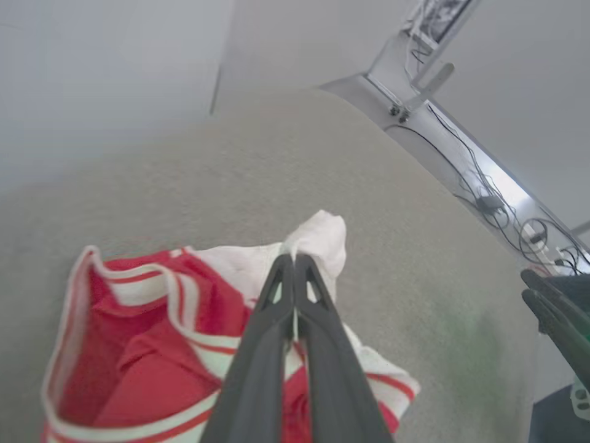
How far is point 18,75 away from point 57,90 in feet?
0.14

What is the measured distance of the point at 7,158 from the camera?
14.02 inches

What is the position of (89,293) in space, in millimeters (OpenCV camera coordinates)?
(-127, 44, 183)

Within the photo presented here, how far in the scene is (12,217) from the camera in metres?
0.20

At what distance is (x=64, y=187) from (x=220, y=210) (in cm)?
12.0

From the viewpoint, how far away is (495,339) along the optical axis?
349 millimetres

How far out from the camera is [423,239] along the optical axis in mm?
400

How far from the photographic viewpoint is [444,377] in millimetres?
285

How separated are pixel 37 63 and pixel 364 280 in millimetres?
407

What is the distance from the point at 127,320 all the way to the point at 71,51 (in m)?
0.32

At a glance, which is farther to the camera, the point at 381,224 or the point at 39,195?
the point at 381,224

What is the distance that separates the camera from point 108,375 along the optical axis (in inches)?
6.41

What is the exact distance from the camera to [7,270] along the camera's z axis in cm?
18.2

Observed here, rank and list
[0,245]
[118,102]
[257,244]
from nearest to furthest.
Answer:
[0,245]
[257,244]
[118,102]

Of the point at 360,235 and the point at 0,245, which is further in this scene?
the point at 360,235

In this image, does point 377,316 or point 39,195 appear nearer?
point 39,195

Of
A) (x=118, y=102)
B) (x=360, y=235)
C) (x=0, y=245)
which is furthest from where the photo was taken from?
(x=118, y=102)

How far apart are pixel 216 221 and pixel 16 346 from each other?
154 mm

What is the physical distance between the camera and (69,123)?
39.2 cm

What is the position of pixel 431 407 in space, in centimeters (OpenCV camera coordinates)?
(12.4, 16.8, 26.0)

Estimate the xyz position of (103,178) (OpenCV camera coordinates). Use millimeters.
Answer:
(-158, -35, 251)

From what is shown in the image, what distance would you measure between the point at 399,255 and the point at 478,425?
186 mm

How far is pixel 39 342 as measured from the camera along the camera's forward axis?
0.17 m
